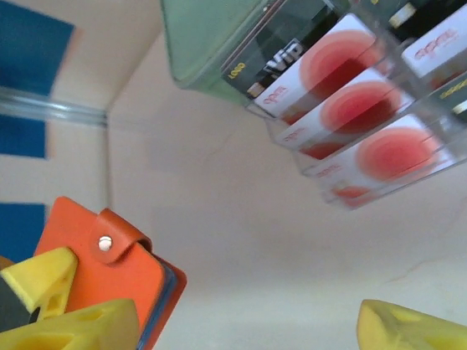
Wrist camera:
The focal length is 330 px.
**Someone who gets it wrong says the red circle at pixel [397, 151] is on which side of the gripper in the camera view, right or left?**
left

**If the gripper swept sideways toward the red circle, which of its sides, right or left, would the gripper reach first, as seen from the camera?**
left

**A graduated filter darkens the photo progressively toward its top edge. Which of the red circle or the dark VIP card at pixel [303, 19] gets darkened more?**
the dark VIP card

